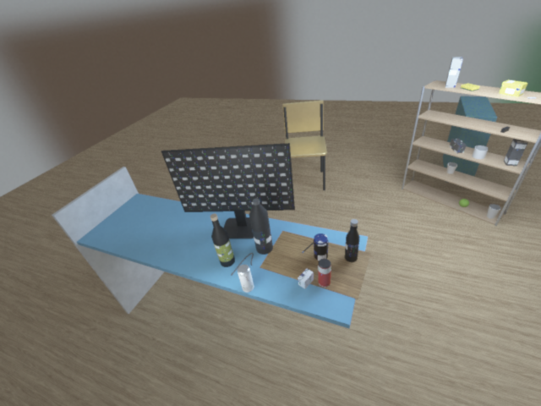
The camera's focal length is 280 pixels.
Prompt: Depth estimate for the monitor located at (232, 181), please. I need it in m. Digits only.
Response: 1.40

Prompt: Please tell me the depth of the spot at pixel (352, 222) as seen from the camera. I need it in m. Digits only.
Response: 1.20

Prompt: How far away does the bottle located at (221, 243) sit from the point where this was shot? I need it in m. Digits only.
Response: 1.28

Prompt: Where along the depth axis is the spot at pixel (225, 267), counting from the camera? I need it in m. Digits only.
Response: 1.38

Prompt: What depth does the camera see the spot at pixel (520, 131) at? I need it in m. Digits only.
Response: 2.07

